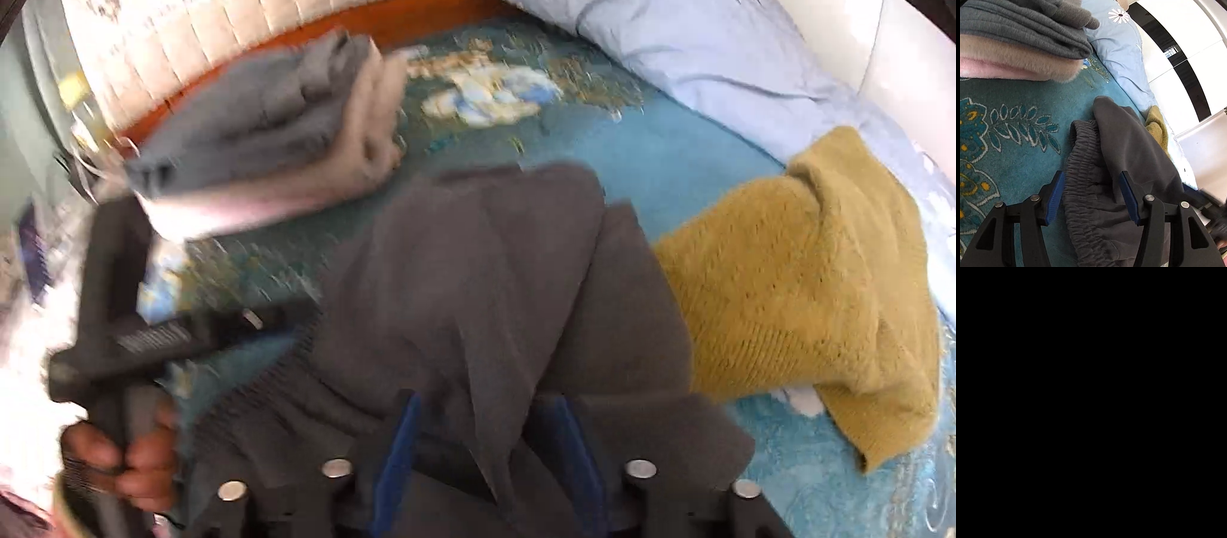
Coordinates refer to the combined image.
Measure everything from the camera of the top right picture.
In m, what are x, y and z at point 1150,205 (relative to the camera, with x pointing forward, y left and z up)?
(0.063, -0.036, -0.044)

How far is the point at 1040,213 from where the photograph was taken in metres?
0.06

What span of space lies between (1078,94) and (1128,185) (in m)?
0.22

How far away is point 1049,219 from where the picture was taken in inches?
2.38

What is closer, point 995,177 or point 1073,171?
point 995,177

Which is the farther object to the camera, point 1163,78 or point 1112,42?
point 1163,78

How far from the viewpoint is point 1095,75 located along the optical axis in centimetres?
40.6

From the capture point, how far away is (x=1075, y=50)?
0.12m

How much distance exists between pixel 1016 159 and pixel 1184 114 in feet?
7.22

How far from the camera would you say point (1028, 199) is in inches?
2.63

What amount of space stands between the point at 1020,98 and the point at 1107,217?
0.19m

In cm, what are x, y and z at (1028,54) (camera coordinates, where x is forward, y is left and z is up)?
(10.2, 6.8, 8.6)

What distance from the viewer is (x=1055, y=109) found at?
0.19 meters

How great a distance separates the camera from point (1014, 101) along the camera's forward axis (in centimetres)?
13.6

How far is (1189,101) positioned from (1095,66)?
71.25 inches

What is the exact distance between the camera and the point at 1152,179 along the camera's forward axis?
16.0 centimetres

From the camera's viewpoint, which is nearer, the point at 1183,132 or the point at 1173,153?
the point at 1173,153

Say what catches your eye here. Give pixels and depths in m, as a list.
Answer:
- teal bed cover [1019,154]: 0.114 m
- dark grey trousers [1112,164]: 0.148 m
